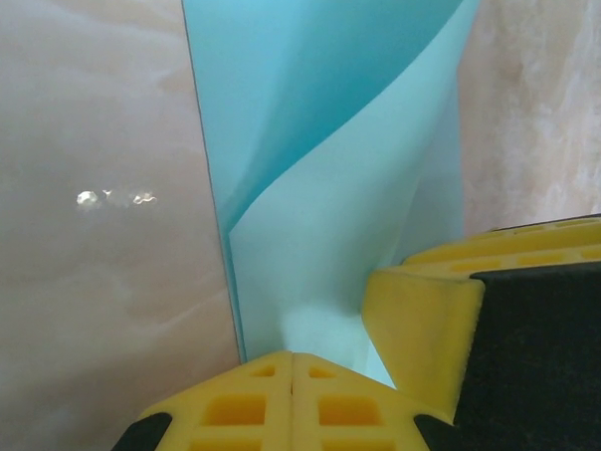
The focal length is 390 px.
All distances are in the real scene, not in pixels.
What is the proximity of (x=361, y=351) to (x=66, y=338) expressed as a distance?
2.92 inches

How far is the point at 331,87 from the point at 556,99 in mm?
145

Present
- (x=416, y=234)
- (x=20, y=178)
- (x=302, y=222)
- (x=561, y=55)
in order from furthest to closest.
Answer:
(x=561, y=55)
(x=416, y=234)
(x=302, y=222)
(x=20, y=178)

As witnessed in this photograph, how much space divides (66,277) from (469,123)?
130 mm

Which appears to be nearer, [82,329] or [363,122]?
[82,329]

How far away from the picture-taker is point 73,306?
0.213 ft

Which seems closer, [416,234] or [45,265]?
[45,265]

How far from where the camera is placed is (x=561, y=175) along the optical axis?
197mm

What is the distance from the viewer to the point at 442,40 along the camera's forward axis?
11.1 centimetres

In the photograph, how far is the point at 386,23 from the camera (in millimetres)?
100

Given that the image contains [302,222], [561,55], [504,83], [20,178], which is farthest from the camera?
[561,55]

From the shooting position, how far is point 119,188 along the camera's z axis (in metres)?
0.068

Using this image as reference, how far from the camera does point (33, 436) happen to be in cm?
6.3

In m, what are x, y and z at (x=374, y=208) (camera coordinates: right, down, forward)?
(0.020, -0.004, 0.105)

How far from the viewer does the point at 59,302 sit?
0.064 meters

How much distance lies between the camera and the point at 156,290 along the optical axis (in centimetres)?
7.4

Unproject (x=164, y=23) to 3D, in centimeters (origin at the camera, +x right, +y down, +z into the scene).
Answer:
(-2.5, -3.7, 7.0)

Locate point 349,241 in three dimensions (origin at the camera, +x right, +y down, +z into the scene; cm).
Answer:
(1.3, 0.4, 10.2)

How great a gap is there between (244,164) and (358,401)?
2.02 inches

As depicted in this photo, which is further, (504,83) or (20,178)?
(504,83)

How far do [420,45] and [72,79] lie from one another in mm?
86

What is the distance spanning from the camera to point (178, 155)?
74 millimetres

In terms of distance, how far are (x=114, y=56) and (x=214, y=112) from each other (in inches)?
0.78
